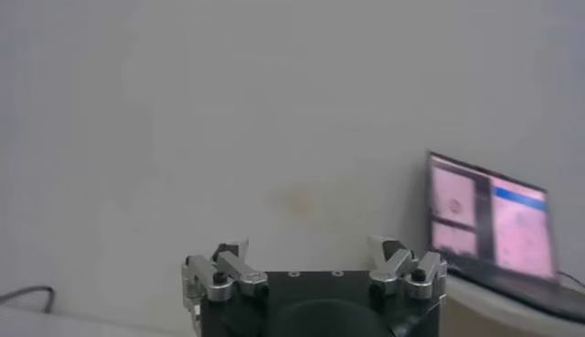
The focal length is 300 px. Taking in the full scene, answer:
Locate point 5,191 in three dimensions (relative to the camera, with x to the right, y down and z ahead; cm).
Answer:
(-54.8, 3.3, 56.4)

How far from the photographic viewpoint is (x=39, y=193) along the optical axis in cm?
57.0

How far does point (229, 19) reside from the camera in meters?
0.67

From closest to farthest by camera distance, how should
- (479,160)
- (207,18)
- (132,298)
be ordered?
1. (132,298)
2. (207,18)
3. (479,160)

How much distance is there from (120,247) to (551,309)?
27.58 inches

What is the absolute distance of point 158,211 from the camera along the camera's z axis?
1.988ft

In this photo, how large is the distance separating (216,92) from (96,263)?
0.41m

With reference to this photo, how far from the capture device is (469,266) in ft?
2.07

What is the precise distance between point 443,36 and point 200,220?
0.75 metres

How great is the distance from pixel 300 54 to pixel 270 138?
0.21 metres

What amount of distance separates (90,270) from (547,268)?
100.1cm

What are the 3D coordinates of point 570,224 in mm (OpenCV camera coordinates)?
(764, 140, 826)

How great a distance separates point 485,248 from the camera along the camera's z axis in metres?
0.66

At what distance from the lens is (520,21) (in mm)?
829

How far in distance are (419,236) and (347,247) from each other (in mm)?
185

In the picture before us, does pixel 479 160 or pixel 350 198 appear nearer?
pixel 350 198

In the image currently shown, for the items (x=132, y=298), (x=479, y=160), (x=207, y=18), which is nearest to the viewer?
(x=132, y=298)

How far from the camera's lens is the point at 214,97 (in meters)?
0.64

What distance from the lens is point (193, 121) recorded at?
0.63 meters

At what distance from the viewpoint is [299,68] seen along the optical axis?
2.261 ft

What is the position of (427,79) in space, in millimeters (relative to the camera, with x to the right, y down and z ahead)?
(335, -239, 757)

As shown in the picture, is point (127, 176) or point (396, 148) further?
point (396, 148)

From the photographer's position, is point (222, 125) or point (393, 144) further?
point (393, 144)
